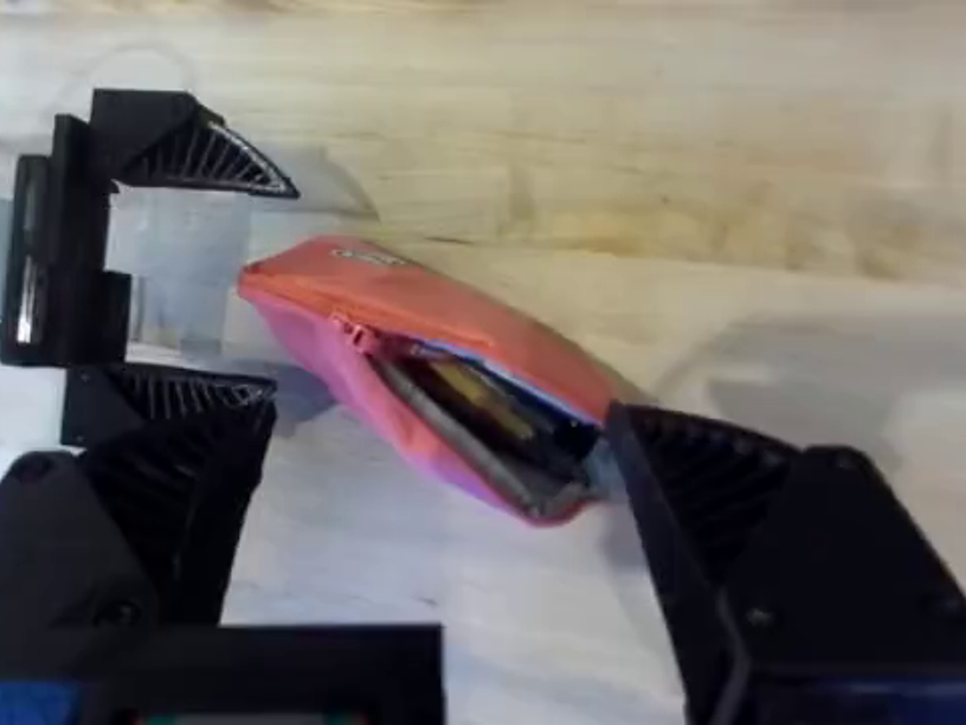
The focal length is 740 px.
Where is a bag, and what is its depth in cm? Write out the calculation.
Location: (486, 395)
Endpoints: (240, 275), (589, 450)
Span in the image = sqrt((589 - 240)^2 + (450 - 275)^2) = 390 px
Physical span ≈ 19.8 cm
Depth = focal length * physical span / span in the image = 740 * 19.8 / 390 = 37.6 cm
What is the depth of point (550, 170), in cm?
41.9
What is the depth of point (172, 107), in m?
0.352
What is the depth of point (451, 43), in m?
0.443
